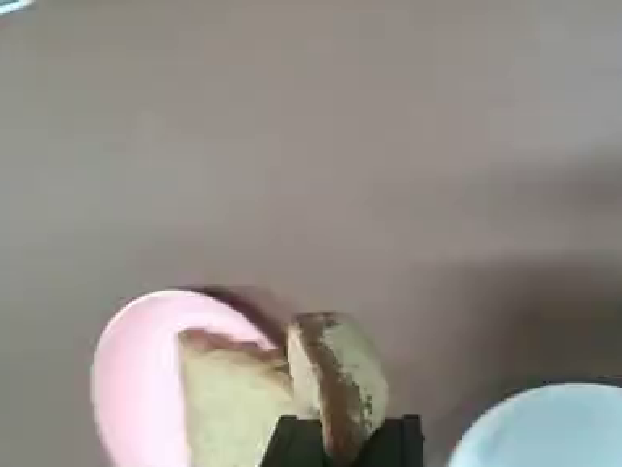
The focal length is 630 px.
<question>please estimate depth for the spot at (196, 391)
Report lengths in m.</question>
<answer>0.467 m.</answer>
<question>Nearer to camera: the spot at (223, 70), or the spot at (519, 466)?</question>
<answer>The spot at (519, 466).</answer>
<question>For this image, is the spot at (428, 26) less than 0.2 m away from the camera? True or false?</question>
<answer>False.</answer>
<question>How far is the spot at (459, 340) from me, looking through this camera (m)?</question>
<answer>0.387 m.</answer>
